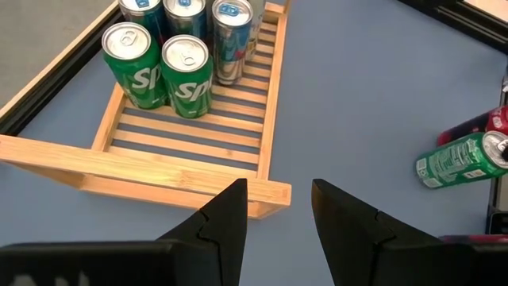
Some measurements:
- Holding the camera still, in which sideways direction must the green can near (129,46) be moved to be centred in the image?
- right
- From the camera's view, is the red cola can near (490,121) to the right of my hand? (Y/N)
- Y
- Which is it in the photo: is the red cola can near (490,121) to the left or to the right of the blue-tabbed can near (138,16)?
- right
